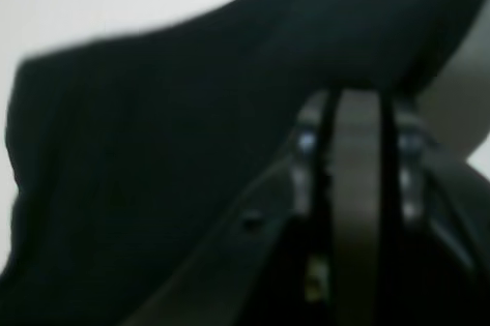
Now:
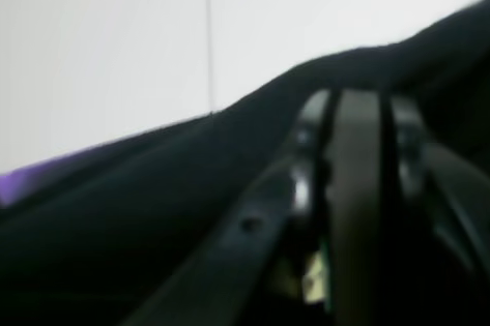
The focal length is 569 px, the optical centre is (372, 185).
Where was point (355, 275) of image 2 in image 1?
on the gripper
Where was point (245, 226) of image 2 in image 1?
on the gripper
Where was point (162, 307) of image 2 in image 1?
on the gripper
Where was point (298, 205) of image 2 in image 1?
on the gripper
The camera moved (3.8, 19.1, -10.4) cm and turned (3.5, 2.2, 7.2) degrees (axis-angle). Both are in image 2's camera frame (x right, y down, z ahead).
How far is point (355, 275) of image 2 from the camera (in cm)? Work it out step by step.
Match in image 1: it moves with the camera, so can't triangulate
Depth by eye ≈ 9.7 cm
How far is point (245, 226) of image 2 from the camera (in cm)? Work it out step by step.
Match in image 1: it moves with the camera, so can't triangulate
Depth by eye ≈ 8.8 cm
